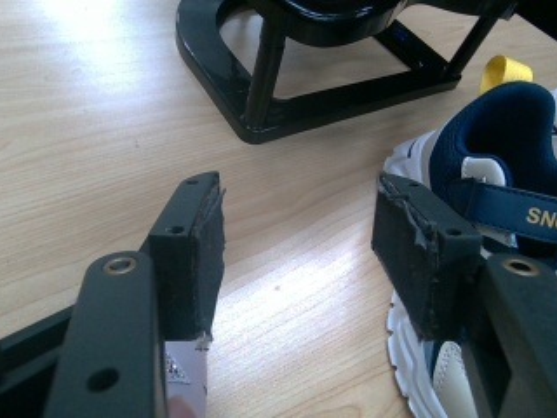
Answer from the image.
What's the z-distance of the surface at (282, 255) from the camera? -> 23.6 cm.
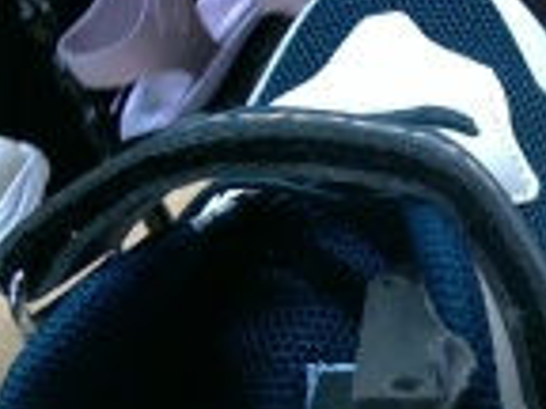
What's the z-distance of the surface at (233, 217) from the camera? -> 13.6 cm.
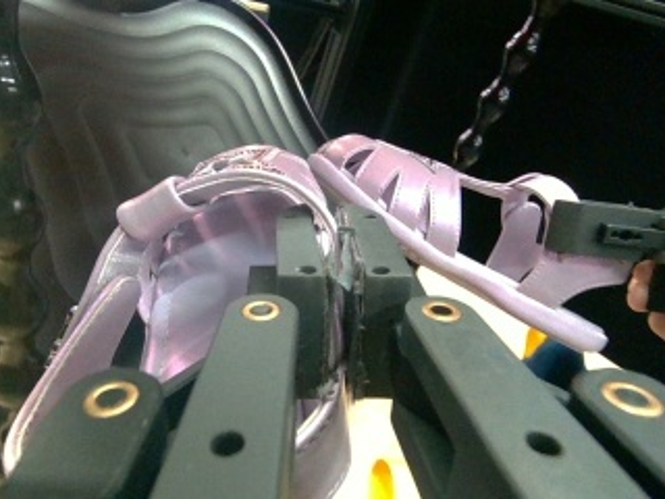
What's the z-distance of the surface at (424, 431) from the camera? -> 7.6 cm.
